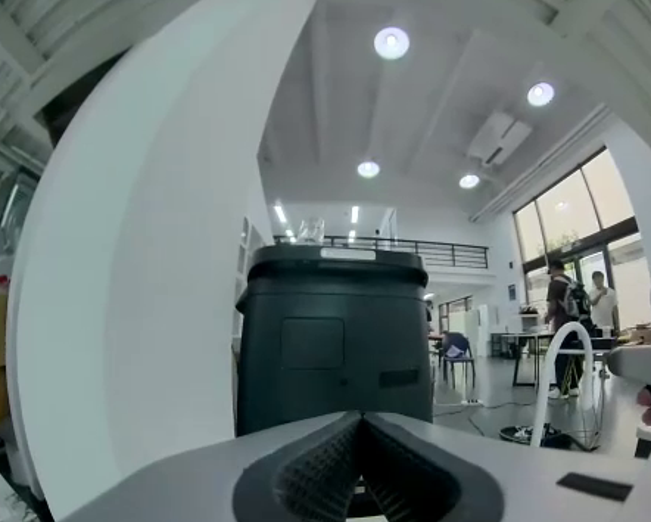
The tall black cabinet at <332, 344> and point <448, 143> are 5.83 m apart.
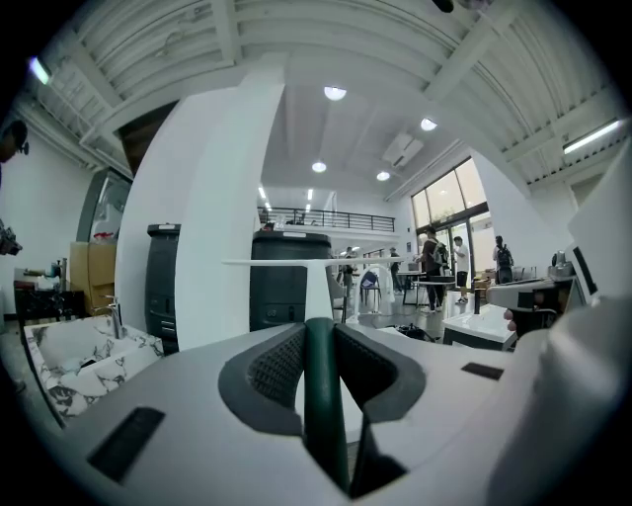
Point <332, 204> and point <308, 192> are 1.16 m apart.
